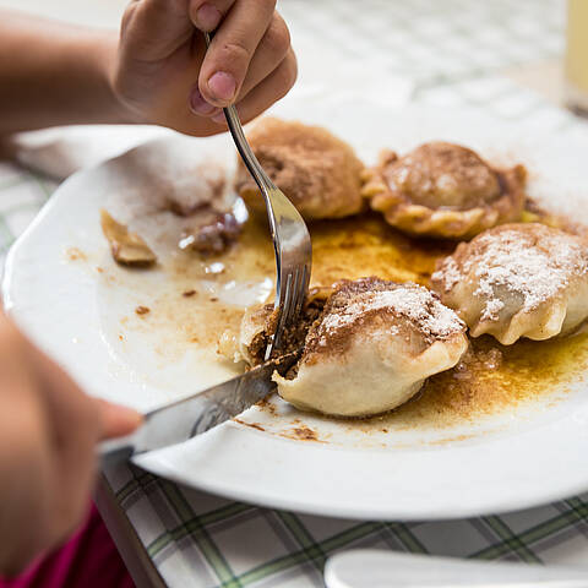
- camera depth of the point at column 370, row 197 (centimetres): 62
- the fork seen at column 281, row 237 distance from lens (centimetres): 53
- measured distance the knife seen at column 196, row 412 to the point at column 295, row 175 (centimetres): 20
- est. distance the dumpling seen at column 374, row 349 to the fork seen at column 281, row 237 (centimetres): 8
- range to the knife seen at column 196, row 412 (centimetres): 44
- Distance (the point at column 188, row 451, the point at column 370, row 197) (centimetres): 22
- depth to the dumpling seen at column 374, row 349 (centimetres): 48
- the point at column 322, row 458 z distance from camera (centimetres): 44
